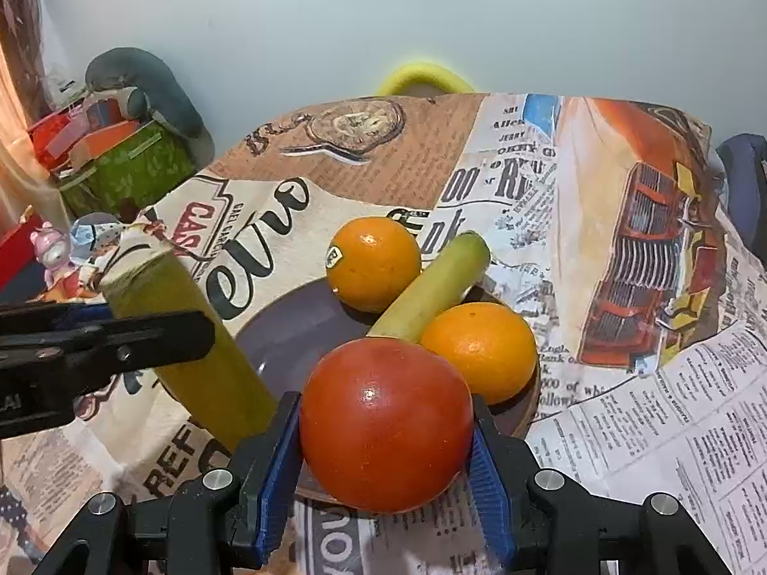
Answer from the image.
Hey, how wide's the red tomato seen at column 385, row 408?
Edge to edge, the red tomato seen at column 385, row 408 spans 4.5 centimetres.
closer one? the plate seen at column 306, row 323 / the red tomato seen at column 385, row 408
Between the plate seen at column 306, row 323 and the red tomato seen at column 385, row 408, the one more in the foreground is the red tomato.
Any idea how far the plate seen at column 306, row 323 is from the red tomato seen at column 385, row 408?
Taking depth into account, the plate seen at column 306, row 323 and the red tomato seen at column 385, row 408 are 19.9 centimetres apart.
